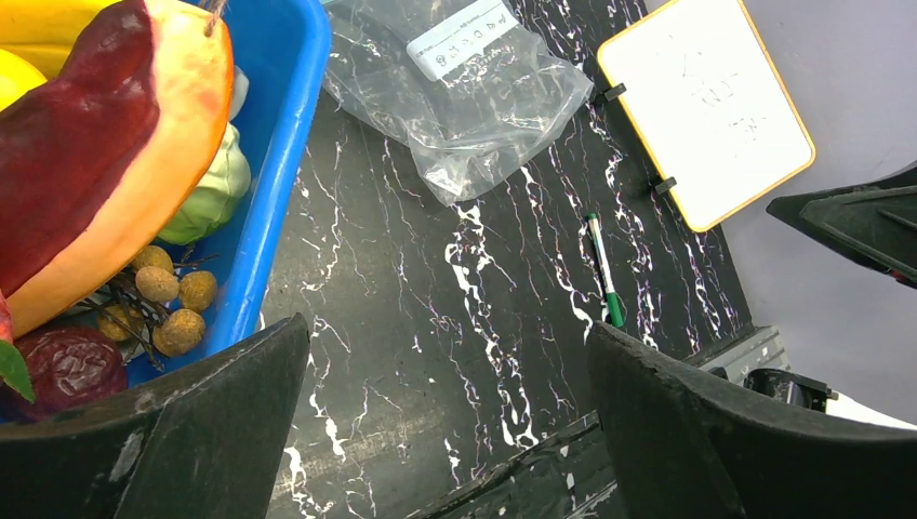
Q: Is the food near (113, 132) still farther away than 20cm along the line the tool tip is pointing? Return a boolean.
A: False
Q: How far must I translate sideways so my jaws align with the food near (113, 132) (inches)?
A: left: 5.9
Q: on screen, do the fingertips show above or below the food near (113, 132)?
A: Below
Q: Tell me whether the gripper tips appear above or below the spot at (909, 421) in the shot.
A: Above
